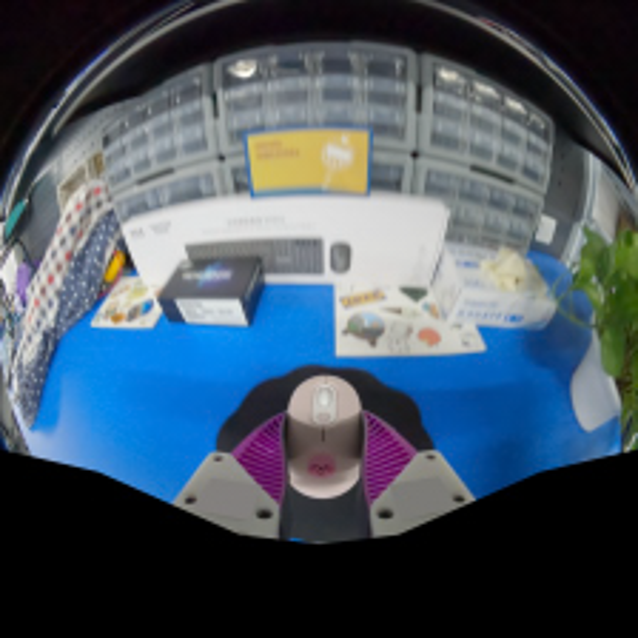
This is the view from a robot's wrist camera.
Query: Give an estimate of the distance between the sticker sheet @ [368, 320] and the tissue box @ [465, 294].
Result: 13.8 centimetres.
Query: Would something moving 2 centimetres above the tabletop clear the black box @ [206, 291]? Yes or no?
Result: No.
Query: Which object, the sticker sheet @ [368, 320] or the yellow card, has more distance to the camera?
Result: The sticker sheet.
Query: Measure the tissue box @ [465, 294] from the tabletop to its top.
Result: 7.2 centimetres.
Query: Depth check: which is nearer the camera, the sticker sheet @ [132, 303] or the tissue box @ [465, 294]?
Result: The tissue box.
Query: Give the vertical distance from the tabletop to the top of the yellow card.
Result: 23.0 centimetres.
